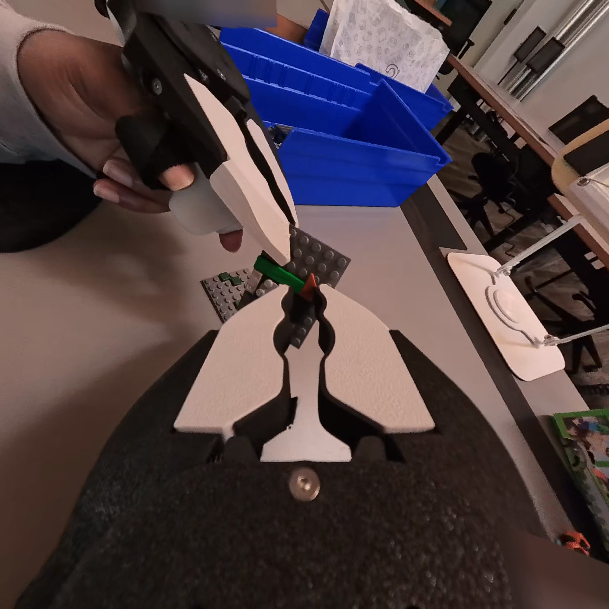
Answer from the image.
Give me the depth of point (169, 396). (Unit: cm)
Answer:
7.1 centimeters.
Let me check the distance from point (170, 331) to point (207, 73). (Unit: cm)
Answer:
16.9 centimeters.
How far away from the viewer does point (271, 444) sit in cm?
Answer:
19.6 centimeters.
